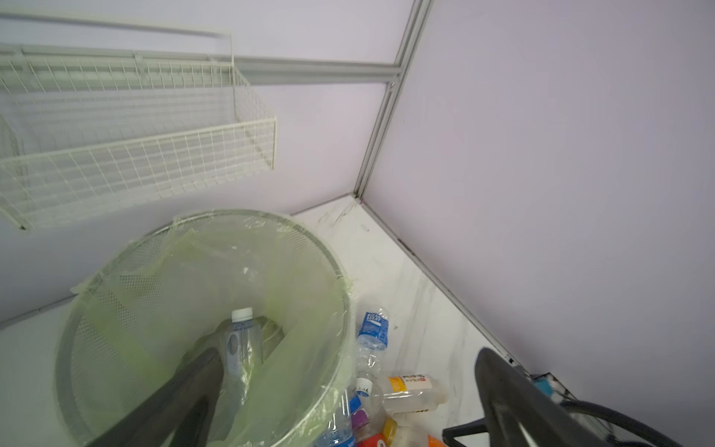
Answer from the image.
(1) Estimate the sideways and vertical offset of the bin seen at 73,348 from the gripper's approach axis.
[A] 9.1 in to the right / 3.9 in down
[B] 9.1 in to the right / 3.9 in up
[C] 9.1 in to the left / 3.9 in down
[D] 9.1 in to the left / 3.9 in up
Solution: C
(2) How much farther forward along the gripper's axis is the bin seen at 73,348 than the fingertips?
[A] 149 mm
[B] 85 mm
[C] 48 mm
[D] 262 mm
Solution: B
